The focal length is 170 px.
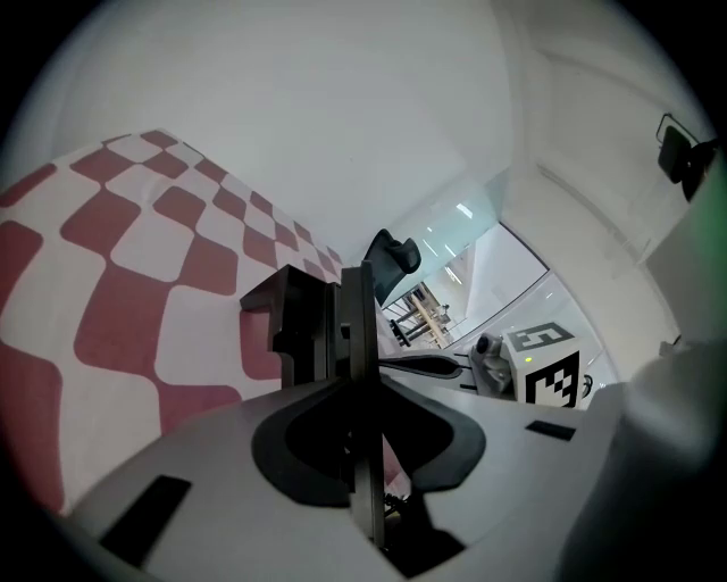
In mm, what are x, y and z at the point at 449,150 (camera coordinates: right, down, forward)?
(616, -1024, 961)

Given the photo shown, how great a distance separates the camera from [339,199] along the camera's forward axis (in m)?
1.015

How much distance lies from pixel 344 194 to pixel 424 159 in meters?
0.613

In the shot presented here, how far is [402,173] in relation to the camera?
3.351ft

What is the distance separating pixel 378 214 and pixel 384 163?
0.376m

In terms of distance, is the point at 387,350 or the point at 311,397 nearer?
the point at 311,397

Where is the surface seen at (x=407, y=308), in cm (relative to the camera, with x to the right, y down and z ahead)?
(88.7, 34.7, 346.3)

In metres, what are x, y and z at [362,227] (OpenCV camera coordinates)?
(-0.009, -0.493, 1.277)

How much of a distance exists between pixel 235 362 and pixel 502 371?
0.764ft

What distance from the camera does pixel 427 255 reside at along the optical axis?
74.64 inches

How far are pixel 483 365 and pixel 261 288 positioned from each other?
0.698ft

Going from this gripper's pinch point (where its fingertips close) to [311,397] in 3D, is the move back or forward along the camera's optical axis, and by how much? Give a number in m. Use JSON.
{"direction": "back", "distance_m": 0.037}

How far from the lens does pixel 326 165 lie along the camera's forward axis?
0.815m

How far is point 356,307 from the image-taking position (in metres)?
0.106

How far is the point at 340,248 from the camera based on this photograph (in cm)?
134.4

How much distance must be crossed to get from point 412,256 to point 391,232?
393 millimetres

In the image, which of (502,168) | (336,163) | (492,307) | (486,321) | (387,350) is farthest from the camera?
(492,307)

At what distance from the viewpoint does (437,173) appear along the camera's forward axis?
1.099m

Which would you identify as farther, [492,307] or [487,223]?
[492,307]

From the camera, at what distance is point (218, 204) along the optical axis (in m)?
0.220

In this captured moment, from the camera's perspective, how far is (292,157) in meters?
0.709

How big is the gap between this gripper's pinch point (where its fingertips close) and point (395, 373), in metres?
0.048

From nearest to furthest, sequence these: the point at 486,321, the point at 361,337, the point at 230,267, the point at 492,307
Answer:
the point at 361,337, the point at 230,267, the point at 486,321, the point at 492,307

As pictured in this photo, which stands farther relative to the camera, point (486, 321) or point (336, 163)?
point (486, 321)

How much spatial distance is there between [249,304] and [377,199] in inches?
46.86

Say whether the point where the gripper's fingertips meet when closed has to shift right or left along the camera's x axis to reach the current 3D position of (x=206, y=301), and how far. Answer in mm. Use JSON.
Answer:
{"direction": "left", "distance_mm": 164}

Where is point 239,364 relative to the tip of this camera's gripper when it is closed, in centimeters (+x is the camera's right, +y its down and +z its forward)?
(-12.2, 1.3, 2.0)
